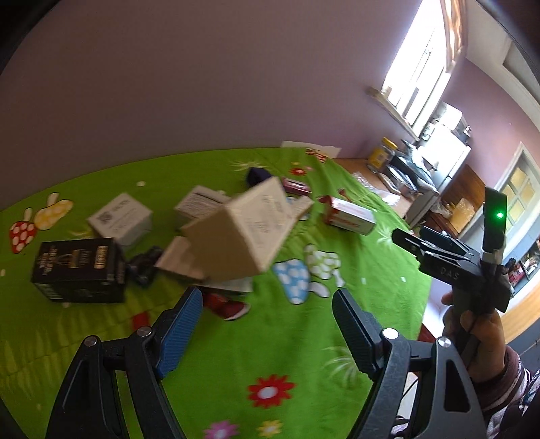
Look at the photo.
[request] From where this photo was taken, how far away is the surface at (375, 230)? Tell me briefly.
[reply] Approximately 14.2 inches.
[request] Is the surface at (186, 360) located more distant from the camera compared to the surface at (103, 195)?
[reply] No
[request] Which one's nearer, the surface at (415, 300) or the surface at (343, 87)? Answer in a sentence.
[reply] It looks like the surface at (415, 300) is nearer.
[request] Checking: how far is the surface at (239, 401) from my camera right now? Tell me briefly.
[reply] Roughly 4.8 inches.
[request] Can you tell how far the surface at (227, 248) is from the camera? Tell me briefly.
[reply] About 5.6 inches from the camera.
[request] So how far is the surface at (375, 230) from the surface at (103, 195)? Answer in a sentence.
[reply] They're about 17.6 inches apart.
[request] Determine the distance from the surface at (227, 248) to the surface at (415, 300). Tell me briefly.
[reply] Just about 12.5 inches.
